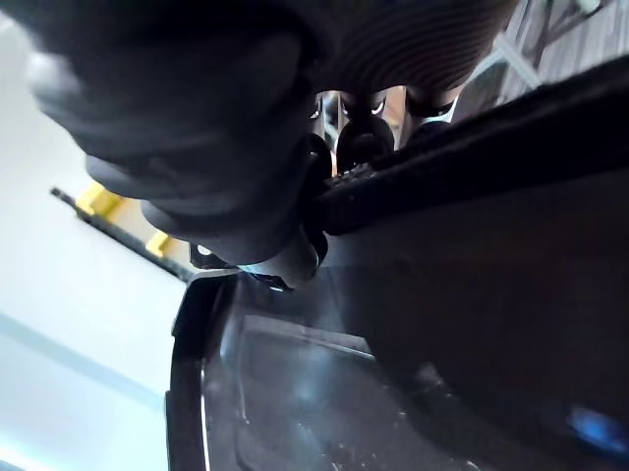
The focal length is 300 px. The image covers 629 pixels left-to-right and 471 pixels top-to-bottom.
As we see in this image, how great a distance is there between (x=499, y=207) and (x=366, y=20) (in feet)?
0.20

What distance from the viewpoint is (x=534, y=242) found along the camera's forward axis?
81 millimetres

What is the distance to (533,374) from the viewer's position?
0.08 m

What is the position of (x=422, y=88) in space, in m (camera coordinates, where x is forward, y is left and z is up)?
(0.091, -0.035, 0.048)

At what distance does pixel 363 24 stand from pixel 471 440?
4.82 inches

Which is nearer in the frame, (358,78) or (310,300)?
(358,78)

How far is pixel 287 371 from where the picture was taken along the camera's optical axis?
154mm

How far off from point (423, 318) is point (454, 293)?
0.01m

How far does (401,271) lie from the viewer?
0.11m

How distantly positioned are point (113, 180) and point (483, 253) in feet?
0.33

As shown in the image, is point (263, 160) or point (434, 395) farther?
point (434, 395)

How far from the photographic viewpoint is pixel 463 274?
0.314 feet

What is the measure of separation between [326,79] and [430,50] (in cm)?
2.6

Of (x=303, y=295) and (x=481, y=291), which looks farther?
(x=303, y=295)

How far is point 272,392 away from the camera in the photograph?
158 mm

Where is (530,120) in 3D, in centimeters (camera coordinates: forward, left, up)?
(7.5, -5.6, 3.2)

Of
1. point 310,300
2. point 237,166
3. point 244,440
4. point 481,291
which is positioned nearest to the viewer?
point 237,166

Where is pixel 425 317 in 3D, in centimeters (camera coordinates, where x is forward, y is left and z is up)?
(10.5, -4.2, -2.5)

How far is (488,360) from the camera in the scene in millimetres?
91

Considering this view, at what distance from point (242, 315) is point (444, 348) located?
0.417ft

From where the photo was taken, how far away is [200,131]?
5.2 cm

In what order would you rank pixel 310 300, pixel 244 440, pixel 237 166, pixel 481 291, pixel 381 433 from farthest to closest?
pixel 244 440 → pixel 310 300 → pixel 381 433 → pixel 481 291 → pixel 237 166

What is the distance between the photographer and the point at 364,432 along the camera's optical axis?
12.0 cm
